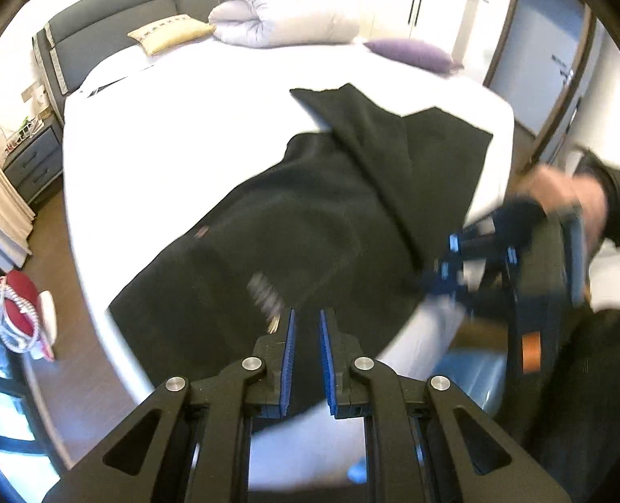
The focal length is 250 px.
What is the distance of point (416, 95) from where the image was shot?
0.655 metres

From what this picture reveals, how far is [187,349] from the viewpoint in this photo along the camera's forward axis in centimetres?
20.8

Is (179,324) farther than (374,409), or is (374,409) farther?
(179,324)

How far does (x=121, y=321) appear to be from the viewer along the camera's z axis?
20.9cm

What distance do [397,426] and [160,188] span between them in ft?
1.354

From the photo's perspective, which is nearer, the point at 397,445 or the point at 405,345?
the point at 397,445

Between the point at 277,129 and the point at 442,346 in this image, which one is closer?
the point at 442,346

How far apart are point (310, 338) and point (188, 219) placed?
222 millimetres

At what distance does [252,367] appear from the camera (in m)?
0.073

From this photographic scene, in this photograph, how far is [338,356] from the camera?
0.082m

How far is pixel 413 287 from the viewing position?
0.277 meters

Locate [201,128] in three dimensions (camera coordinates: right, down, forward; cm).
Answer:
(-22.1, -25.3, 43.5)

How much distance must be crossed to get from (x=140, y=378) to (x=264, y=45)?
47.98 inches

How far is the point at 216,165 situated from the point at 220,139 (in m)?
0.082

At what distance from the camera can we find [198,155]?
0.384 m

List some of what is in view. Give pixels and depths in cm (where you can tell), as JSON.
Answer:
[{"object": "purple pillow", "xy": [415, 54], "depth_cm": 83.4}, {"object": "yellow pillow", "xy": [167, 32]}, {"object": "black pants", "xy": [297, 218]}, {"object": "white bed", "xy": [173, 125], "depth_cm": 44.3}, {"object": "rolled duvet", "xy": [281, 23]}]

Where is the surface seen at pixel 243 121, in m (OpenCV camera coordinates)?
(-0.136, -0.267, 0.453)

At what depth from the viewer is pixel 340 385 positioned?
69 mm
